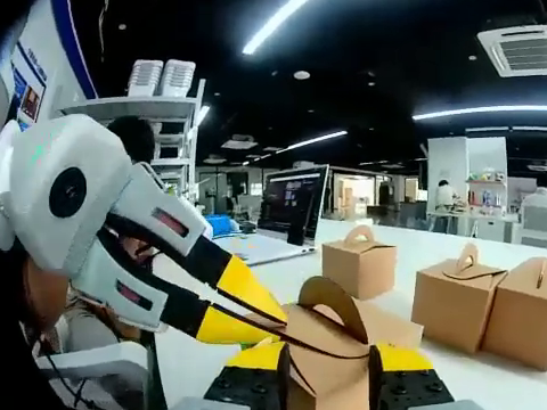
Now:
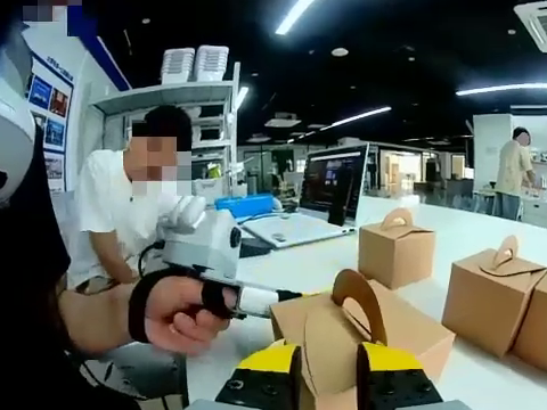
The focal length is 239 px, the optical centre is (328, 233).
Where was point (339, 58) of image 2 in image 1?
[300, 81]
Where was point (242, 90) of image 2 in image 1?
[203, 109]
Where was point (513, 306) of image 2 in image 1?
[479, 305]
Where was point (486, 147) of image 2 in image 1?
[440, 169]
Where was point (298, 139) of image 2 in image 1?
[253, 162]
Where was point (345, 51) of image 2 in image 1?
[307, 75]
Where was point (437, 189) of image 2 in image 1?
[390, 212]
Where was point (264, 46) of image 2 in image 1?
[230, 64]
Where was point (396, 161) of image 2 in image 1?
[349, 185]
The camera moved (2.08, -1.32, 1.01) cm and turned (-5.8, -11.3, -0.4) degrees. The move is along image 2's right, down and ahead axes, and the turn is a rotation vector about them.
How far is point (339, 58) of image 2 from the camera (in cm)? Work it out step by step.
Same point in image 1: (300, 81)
Lens distortion: too large to triangulate
Depth ~ 277.6 cm
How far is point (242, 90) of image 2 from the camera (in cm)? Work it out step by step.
Same point in image 1: (203, 109)
Lens distortion: too large to triangulate
Depth ~ 334.7 cm
